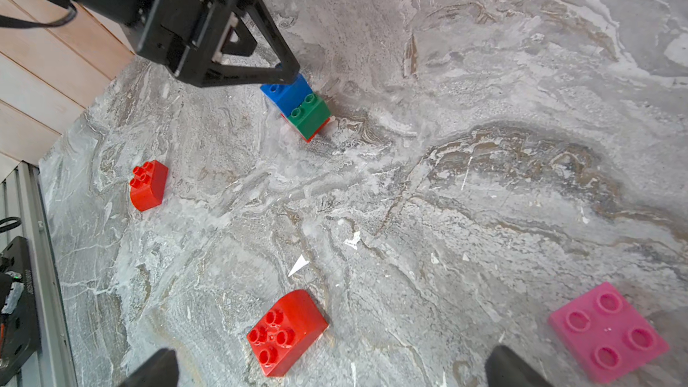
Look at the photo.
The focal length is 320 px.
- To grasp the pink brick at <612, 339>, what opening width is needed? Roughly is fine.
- 34mm
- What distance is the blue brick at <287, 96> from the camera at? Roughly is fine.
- 275mm
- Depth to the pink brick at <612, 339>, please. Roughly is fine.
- 151mm
